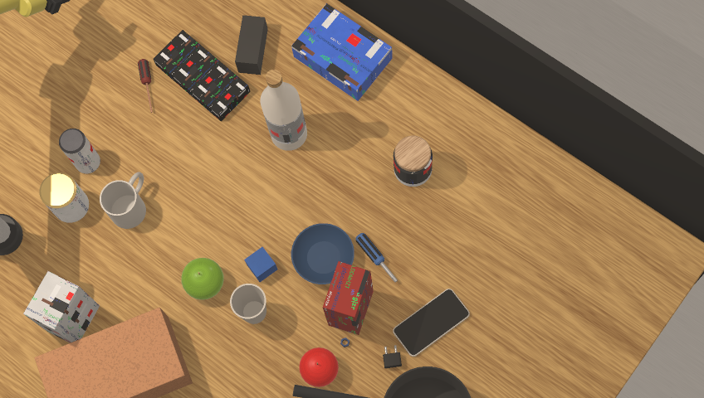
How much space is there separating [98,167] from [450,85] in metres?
0.746

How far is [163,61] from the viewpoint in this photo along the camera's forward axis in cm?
269.5

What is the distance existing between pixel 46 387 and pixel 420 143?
2.807 ft

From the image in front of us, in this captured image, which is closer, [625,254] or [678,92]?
[625,254]

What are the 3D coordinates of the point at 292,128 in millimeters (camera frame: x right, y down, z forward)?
(-117, -140, 2550)

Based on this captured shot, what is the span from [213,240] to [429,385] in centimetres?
52.2

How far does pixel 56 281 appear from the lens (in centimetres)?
242.8

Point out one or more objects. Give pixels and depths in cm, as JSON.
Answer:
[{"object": "can", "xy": [79, 151], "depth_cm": 254.6}]

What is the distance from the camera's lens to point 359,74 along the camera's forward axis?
2.642 meters

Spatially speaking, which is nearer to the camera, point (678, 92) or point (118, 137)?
point (118, 137)

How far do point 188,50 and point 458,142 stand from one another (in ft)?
1.951

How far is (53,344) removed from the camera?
2565 millimetres

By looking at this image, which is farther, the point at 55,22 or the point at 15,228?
the point at 55,22

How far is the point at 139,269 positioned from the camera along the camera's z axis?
2.603m

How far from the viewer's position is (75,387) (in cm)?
244.3

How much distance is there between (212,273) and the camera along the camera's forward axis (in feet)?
8.270

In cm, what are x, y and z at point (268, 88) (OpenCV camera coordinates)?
(-15.6, -20.7, 242.1)

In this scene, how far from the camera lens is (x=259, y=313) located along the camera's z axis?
2463mm
